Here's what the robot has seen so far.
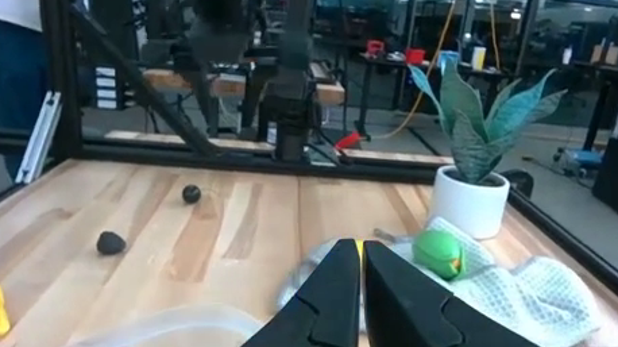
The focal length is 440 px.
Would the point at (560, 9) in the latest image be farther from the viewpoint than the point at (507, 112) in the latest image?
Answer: Yes
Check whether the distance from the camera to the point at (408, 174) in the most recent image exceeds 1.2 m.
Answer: No
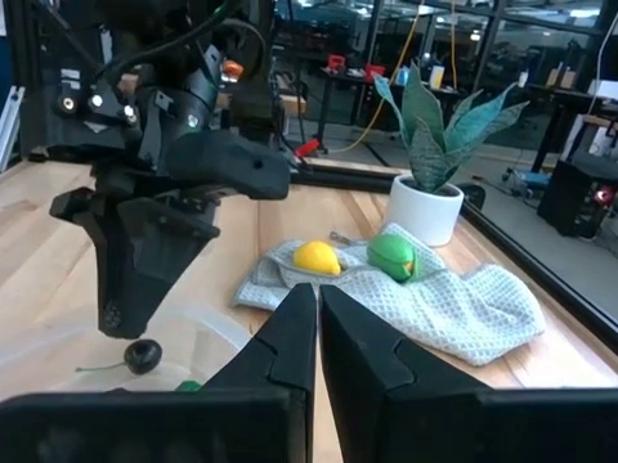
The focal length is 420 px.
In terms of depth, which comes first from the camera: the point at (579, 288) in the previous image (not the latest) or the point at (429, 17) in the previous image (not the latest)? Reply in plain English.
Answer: Going with the point at (579, 288) in the previous image (not the latest).
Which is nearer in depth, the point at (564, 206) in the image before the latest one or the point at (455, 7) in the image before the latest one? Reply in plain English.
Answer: The point at (564, 206) in the image before the latest one, by the look of it.
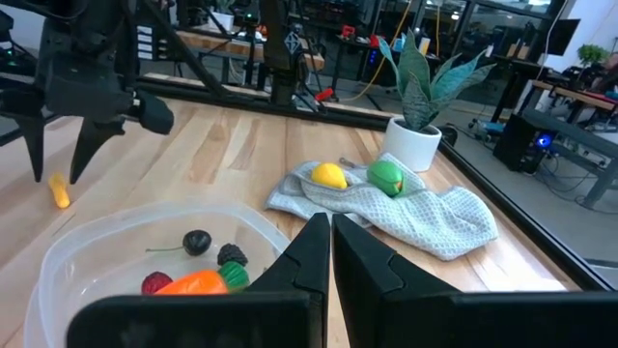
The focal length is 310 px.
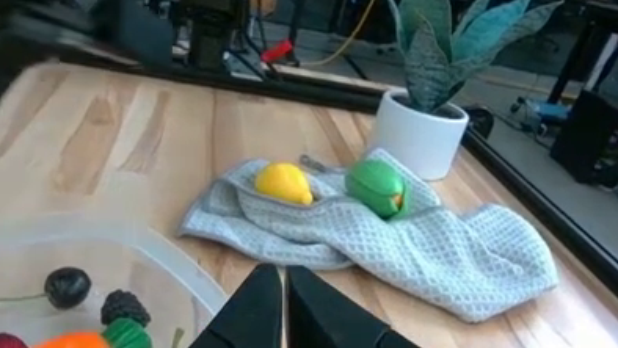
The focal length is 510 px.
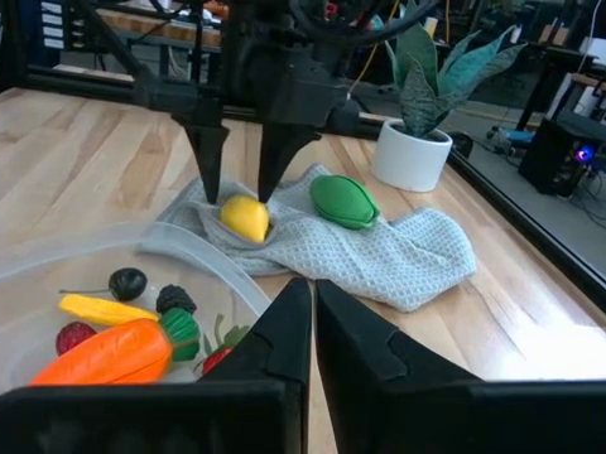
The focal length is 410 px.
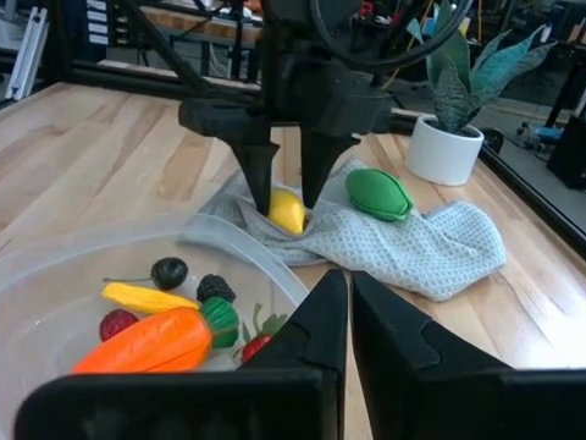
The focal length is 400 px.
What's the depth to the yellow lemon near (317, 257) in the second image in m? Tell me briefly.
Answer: Depth: 0.43 m.
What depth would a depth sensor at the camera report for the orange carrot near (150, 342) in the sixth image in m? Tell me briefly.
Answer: It's 0.20 m away.
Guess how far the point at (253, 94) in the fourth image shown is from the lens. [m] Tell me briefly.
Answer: Maybe 0.73 m.
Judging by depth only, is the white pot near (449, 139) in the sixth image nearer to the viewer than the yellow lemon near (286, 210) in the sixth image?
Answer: No
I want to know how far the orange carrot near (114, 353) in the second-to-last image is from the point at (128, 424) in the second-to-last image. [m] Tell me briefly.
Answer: They're about 0.18 m apart.
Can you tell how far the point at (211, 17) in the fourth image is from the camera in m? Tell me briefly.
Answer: Close to 0.68 m.
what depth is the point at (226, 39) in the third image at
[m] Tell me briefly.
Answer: Around 1.67 m.
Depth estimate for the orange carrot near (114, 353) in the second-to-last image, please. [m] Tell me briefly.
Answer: Close to 0.19 m.
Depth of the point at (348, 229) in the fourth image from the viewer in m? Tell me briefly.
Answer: It's 0.41 m away.
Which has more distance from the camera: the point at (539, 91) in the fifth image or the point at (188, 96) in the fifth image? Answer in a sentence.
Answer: I'd go with the point at (539, 91) in the fifth image.
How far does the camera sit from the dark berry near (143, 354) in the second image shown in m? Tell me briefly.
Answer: It's about 0.28 m away.
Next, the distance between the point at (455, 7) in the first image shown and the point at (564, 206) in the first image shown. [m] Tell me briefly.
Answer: Estimated: 2.35 m.
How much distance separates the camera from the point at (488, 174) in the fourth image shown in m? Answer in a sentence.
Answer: The camera is 0.66 m from the point at (488, 174) in the fourth image shown.
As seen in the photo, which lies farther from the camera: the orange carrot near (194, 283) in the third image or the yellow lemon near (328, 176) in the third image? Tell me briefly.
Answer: My answer is the yellow lemon.
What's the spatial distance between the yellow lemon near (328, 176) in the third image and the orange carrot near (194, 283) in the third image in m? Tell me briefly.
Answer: Roughly 0.25 m in a straight line.
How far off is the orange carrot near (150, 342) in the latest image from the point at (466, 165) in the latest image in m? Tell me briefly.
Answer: 0.50 m or so.
